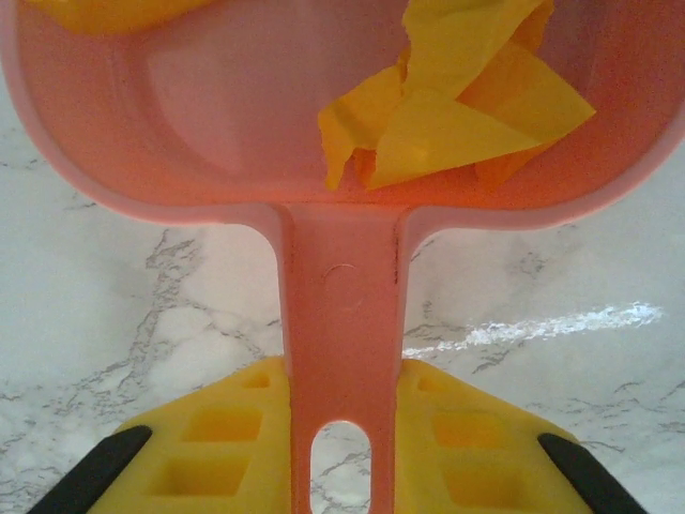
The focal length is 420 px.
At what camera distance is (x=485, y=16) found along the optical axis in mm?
76

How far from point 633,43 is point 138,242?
0.136 meters

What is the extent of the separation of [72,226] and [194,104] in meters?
0.054

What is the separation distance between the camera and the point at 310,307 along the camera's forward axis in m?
0.085

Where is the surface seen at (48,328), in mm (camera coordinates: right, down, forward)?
(-95, 24, 135)

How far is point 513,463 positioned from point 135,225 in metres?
0.114

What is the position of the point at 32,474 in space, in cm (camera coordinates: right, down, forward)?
(-11.1, 7.9, 14.9)

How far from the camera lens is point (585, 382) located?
122mm

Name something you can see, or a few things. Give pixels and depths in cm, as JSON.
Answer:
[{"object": "marble table", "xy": [97, 311], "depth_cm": 13.1}, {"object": "pink dustpan", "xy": [214, 118], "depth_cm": 11.3}]

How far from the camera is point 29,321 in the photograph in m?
0.135

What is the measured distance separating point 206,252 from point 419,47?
0.080 meters

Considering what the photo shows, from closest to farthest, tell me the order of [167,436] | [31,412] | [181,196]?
[167,436], [181,196], [31,412]

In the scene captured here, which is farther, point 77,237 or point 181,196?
point 77,237

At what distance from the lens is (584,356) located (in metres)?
0.120

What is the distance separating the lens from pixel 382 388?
0.282ft

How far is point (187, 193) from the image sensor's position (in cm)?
10.9

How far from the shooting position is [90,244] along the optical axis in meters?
0.126

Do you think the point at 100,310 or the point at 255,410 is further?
the point at 100,310
